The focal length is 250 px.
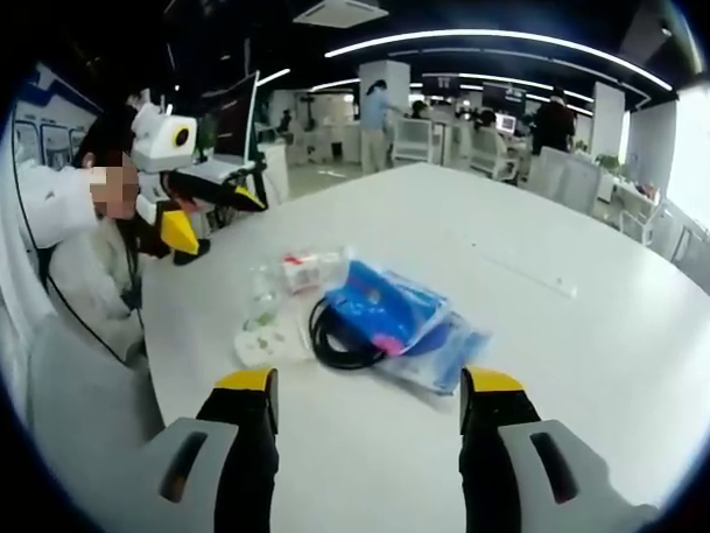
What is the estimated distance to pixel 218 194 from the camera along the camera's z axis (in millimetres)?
258

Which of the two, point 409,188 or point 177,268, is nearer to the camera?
point 177,268

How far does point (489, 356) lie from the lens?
0.855 feet

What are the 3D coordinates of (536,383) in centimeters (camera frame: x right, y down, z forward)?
(21.8, 14.4, 21.4)

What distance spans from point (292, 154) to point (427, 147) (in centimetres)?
290.1

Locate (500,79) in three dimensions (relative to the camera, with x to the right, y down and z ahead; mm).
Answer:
(2889, -3726, 3213)

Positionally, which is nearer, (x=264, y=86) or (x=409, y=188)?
(x=409, y=188)

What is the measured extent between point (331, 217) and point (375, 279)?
1.105 ft

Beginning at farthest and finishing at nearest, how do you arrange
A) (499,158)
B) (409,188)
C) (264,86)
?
(264,86) → (499,158) → (409,188)

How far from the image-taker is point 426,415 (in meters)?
0.213

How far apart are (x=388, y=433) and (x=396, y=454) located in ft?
0.081

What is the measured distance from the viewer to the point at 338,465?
0.175 metres

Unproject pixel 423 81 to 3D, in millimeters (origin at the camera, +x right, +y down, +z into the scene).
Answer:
(984, -2703, 2754)

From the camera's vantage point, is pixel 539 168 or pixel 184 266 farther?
pixel 539 168

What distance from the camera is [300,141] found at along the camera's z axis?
172.99 inches

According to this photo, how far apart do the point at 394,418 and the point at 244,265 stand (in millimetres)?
377

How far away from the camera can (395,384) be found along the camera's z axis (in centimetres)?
24.8

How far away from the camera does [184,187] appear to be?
0.230m

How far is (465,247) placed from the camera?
0.461 m

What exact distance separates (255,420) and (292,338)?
18.1 cm

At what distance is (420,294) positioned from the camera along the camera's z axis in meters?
0.297

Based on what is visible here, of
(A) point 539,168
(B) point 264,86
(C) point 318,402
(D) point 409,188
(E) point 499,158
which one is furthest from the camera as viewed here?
(B) point 264,86

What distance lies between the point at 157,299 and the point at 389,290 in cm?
43.3
